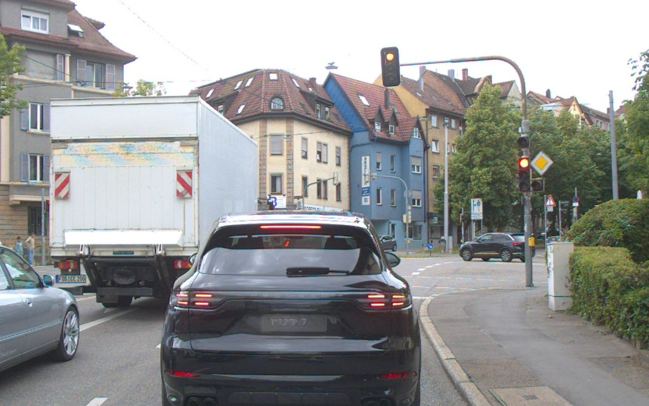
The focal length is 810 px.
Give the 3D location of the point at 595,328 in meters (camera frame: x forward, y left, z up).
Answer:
(10.83, -3.57, -1.58)

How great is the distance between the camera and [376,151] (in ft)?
260

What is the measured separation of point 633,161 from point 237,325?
1398cm

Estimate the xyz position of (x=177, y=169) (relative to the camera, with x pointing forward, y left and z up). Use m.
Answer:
(13.09, 2.41, 0.52)

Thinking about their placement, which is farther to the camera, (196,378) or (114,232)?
(114,232)

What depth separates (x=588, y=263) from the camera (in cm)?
1112

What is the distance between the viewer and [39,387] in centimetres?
770

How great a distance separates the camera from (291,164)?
227 ft

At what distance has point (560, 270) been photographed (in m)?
13.1

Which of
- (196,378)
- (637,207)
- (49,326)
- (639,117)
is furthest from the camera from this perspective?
(639,117)

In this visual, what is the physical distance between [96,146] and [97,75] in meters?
49.5

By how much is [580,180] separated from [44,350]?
218 ft

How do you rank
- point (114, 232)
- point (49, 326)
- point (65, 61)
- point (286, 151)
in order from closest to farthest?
point (49, 326) < point (114, 232) < point (65, 61) < point (286, 151)

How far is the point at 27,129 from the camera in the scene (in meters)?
52.1

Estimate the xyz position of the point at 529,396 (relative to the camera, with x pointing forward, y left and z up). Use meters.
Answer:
(7.12, -1.79, -1.61)

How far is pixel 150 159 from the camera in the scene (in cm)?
1311

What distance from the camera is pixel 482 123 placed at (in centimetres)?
6555

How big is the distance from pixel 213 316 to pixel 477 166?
60791 millimetres

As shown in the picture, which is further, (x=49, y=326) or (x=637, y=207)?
(x=637, y=207)

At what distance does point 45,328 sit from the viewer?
8.25m

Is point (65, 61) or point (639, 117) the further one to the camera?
point (65, 61)

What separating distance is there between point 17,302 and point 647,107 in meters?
13.6

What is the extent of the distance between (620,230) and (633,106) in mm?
3414
